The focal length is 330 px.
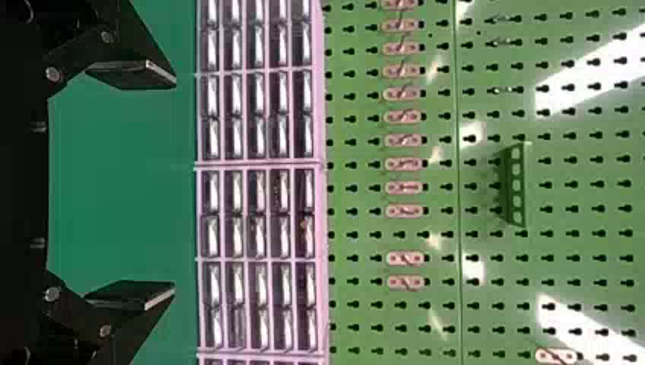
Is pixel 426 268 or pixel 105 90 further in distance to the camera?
pixel 426 268

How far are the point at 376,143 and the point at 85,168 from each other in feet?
1.736

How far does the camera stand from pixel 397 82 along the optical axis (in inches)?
27.57

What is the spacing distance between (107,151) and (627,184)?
0.920 meters

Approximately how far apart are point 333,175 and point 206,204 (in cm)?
26.9

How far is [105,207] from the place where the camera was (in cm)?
39.2

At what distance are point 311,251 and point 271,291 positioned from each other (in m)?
0.098

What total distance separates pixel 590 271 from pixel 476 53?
49.9cm

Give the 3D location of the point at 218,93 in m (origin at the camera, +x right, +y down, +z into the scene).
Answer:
(-0.189, -0.164, 0.584)

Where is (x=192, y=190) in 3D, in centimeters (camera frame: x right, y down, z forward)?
(-23.2, 0.9, 57.9)

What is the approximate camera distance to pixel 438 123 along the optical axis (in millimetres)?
690

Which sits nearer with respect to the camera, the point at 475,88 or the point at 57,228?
the point at 57,228

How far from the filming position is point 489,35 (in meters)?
0.682

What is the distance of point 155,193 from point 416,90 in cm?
53.7

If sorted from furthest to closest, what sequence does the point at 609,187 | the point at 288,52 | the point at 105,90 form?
the point at 609,187 → the point at 288,52 → the point at 105,90

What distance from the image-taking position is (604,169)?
65.3 cm

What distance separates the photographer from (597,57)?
65.9cm

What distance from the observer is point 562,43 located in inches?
26.24

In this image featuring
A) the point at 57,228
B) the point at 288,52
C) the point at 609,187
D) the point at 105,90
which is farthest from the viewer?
the point at 609,187

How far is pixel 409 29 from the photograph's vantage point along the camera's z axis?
2.296 ft

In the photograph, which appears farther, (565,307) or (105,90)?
(565,307)

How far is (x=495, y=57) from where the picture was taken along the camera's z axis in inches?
26.79

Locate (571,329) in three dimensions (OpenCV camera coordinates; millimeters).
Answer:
(501, 292, 659)
